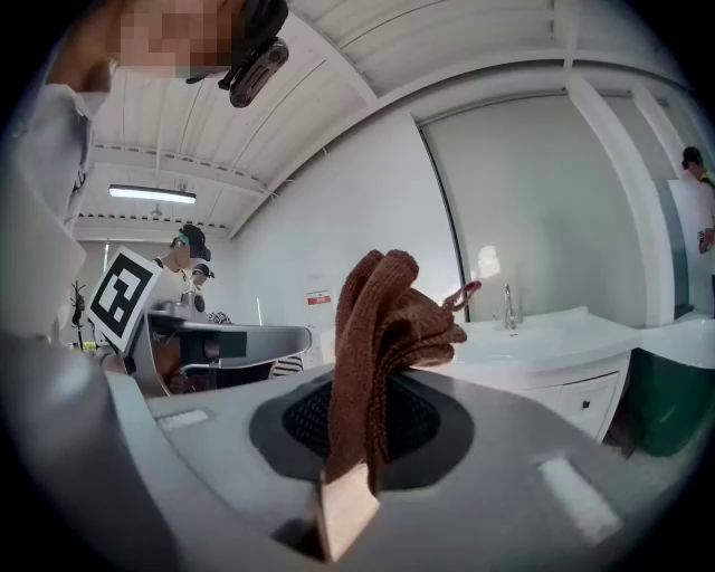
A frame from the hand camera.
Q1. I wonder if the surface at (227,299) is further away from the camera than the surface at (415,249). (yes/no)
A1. yes

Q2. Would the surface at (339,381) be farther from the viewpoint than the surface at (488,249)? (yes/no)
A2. no

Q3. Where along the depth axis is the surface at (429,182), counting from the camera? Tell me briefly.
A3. About 109.5 cm from the camera.

